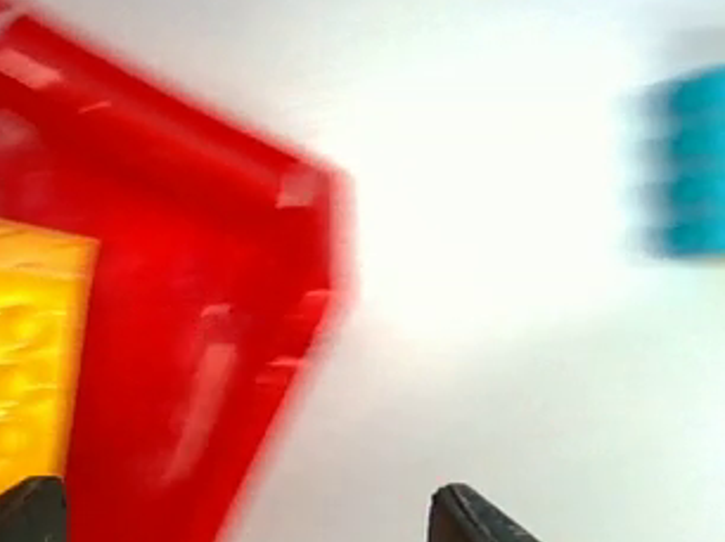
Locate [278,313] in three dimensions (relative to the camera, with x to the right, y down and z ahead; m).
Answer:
(-0.022, 0.012, 0.245)

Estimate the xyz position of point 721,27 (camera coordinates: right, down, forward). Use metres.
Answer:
(0.130, -0.088, 0.366)

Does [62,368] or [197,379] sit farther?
[197,379]

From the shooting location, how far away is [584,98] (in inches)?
13.61

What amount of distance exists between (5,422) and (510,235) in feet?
0.599

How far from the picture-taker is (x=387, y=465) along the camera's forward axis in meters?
0.316

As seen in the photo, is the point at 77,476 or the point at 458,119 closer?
the point at 77,476

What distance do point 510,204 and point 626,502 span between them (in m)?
0.119

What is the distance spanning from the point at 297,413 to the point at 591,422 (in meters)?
0.111

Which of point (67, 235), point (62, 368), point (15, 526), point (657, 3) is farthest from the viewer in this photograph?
point (657, 3)

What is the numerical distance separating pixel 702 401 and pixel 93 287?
0.229 meters

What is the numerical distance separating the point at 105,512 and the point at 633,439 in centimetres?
19.4

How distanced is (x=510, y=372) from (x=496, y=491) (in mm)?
43

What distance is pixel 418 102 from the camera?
32.5 cm

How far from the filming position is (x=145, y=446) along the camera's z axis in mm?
285

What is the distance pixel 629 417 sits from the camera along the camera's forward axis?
34.8 centimetres

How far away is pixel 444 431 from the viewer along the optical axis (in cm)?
32.3

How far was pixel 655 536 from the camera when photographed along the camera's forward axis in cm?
35.0

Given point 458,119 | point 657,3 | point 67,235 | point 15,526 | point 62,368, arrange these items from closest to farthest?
point 15,526 → point 62,368 → point 67,235 → point 458,119 → point 657,3

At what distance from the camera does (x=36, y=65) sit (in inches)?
9.54

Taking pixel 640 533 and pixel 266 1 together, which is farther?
pixel 640 533

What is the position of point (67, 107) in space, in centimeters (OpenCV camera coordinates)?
(-7.8, -4.3, 24.7)

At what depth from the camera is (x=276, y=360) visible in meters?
0.228
